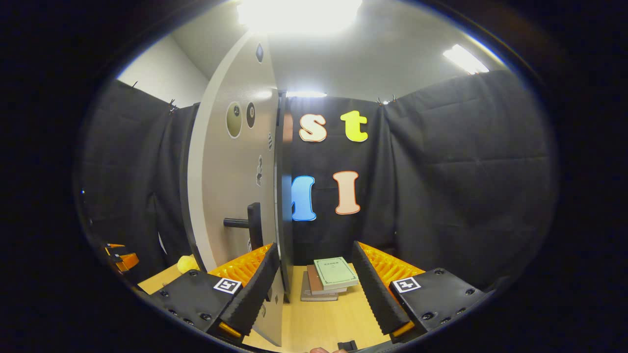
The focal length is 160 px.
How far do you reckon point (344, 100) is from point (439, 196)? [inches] Roughly 35.2 inches
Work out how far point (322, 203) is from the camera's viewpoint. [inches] Roughly 34.5 inches
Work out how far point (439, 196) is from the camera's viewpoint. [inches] Roughly 23.6 inches
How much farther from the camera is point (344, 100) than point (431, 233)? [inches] Roughly 13.3 inches
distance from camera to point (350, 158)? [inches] Roughly 35.4 inches
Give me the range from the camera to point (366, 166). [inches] Roughly 35.4 inches
